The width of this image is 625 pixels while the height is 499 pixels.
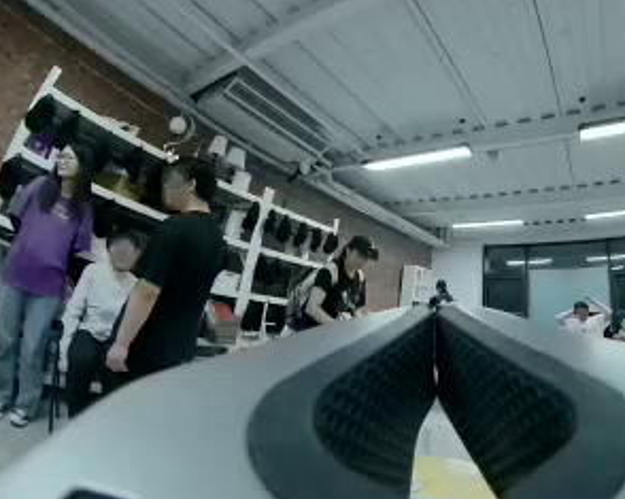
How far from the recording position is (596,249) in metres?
3.886

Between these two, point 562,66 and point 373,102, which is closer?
point 562,66

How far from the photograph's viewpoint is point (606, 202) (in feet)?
11.079

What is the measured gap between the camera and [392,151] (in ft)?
11.533

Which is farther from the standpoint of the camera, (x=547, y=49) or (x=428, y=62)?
(x=428, y=62)

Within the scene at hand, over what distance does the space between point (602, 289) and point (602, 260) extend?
489 millimetres

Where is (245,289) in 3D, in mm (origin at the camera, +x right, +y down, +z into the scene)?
(-594, 363, 3094)

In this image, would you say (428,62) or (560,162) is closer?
(428,62)

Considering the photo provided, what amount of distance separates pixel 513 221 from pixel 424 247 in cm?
216.4

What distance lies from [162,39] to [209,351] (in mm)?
2737

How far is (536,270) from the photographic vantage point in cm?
452.8

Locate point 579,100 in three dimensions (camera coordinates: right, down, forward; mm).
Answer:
(2237, -1188, 1887)

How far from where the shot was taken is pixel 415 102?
263.3 cm

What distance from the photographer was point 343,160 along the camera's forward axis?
3.952 m

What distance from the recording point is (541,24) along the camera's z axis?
53.01 inches

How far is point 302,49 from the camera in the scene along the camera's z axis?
2347 mm

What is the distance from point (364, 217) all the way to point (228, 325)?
2991 mm

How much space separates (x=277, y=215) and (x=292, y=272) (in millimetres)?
1013

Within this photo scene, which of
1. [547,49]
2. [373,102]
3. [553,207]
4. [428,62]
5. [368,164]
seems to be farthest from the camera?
[553,207]

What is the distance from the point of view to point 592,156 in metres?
2.633

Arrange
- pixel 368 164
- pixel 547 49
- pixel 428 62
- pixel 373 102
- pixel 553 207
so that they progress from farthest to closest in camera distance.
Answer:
1. pixel 553 207
2. pixel 368 164
3. pixel 373 102
4. pixel 428 62
5. pixel 547 49

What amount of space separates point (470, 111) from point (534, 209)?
266.0 centimetres

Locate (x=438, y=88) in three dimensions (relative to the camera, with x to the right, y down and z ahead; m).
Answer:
(1.019, -1.355, 2.334)
